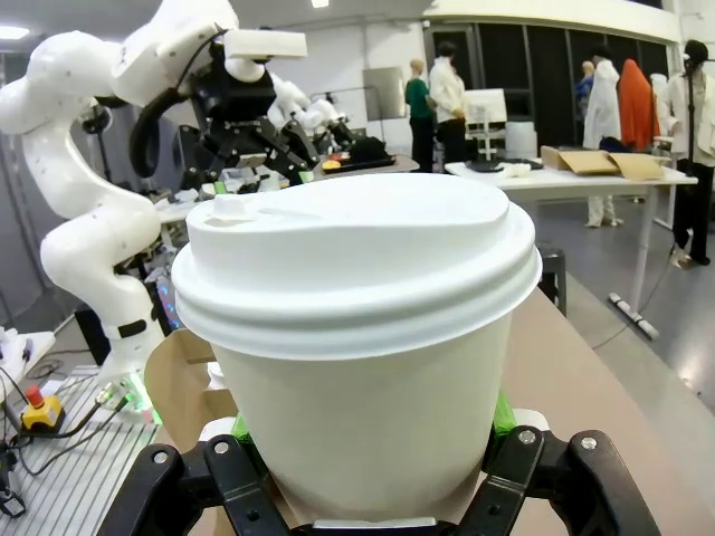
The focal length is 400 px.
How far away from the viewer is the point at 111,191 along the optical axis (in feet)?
2.08

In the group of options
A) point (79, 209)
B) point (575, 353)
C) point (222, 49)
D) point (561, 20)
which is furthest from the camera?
point (561, 20)

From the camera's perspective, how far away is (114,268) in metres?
0.65

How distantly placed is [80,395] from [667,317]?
2.89 m

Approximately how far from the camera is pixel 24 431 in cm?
62.7

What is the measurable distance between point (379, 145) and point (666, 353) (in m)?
1.94

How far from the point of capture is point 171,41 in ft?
1.05

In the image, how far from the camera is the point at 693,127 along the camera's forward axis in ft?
6.36

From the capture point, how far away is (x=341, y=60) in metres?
5.65

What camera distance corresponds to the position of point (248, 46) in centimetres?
29.6

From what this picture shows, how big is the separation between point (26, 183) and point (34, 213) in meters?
0.28

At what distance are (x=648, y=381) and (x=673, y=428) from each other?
0.35 meters

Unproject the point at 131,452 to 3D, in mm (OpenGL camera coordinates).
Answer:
(-410, -319, -612)

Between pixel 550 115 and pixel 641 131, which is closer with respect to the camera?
pixel 641 131

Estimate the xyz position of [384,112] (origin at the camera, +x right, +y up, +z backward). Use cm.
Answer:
(43.0, 257.6, -601.7)

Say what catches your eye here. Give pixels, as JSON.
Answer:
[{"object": "cup", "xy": [359, 336]}]

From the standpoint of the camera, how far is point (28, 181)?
2632mm

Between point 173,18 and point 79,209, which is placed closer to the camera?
point 173,18
